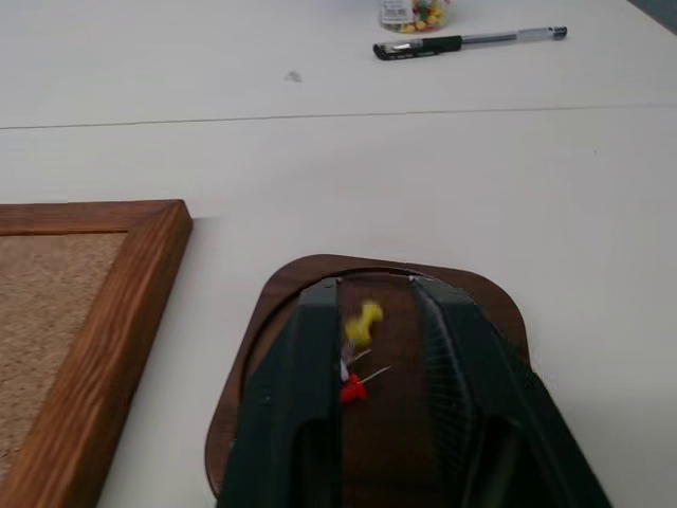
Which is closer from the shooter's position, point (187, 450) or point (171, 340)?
point (187, 450)

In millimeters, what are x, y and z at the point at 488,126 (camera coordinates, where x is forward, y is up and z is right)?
(238, 74, 89)

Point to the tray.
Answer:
(487, 302)

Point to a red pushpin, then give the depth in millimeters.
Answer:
(351,391), 122 millimeters

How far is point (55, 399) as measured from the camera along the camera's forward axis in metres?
0.122

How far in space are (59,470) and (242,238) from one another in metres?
0.102

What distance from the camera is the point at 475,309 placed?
0.254ft

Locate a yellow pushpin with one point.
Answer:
[365,323]

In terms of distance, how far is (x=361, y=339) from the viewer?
13.9 centimetres

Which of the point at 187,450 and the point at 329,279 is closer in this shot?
the point at 329,279

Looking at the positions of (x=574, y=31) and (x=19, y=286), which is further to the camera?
(x=574, y=31)

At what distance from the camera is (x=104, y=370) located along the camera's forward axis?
0.128 meters

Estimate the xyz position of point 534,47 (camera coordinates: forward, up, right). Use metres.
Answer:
(0.313, 0.158, 0.154)

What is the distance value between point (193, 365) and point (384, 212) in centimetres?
10.3

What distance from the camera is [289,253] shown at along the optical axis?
17.5cm

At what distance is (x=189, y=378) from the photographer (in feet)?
0.453

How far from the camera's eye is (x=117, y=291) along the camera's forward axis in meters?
0.149

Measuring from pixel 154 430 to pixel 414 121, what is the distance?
20.5cm

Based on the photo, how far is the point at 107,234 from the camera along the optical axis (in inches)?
6.89

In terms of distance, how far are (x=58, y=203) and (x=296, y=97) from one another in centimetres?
15.4
